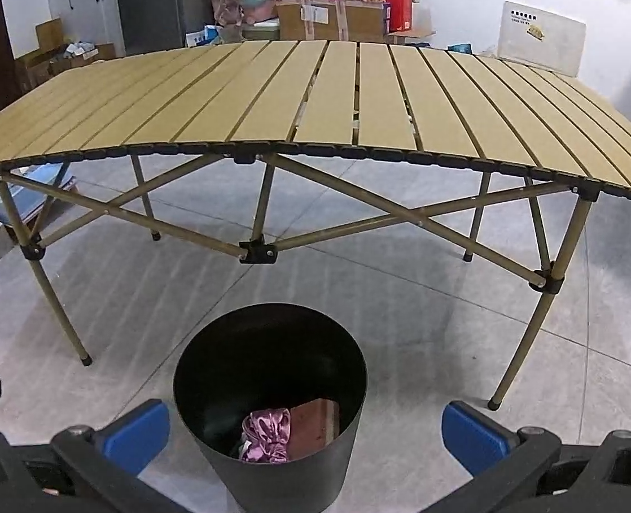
Please tell me the depth of the spot at x=206, y=57 as seen from the camera. I need it in m. Just the number. -> 0.714
From the camera's point of view, is the spot at x=502, y=230 or the spot at x=583, y=205 farther away? -> spot at x=502, y=230
Based on this photo, what's the distance between the spot at x=314, y=69 and the spot at x=583, y=205? I need it in m. Just the number. -> 0.421
Estimate the distance between the camera and the spot at x=314, y=69. I need it in m. Just the number. -> 0.595
Please report the distance between the lens and the spot at x=454, y=257. I need it in m. Just the number. -> 1.020
How far are the spot at x=454, y=257 and the spot at x=105, y=239 from each other? I need it in m. Just the number. -> 0.957
